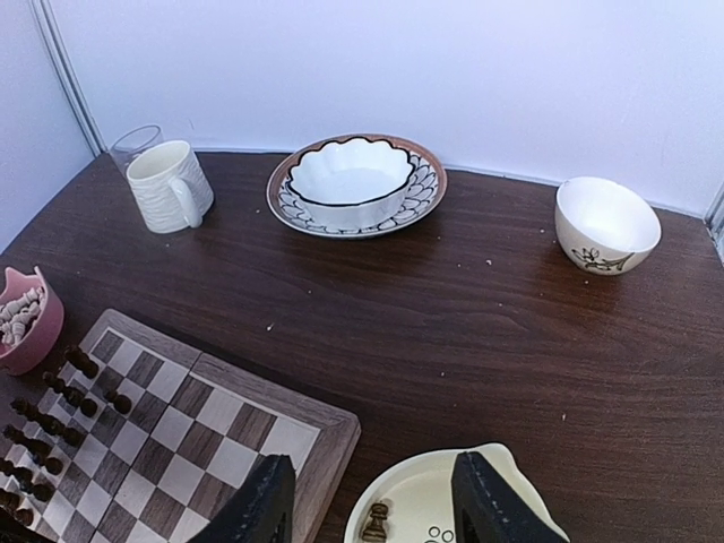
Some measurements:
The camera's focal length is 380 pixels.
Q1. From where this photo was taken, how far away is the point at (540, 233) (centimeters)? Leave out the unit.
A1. 40.4

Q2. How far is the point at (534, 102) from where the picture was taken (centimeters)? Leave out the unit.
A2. 42.2

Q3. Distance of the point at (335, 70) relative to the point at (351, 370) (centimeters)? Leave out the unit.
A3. 38.6

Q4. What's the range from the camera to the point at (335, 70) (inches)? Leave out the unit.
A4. 18.4

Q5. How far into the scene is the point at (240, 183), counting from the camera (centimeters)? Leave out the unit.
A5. 51.0

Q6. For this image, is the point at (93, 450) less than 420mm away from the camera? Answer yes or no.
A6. yes

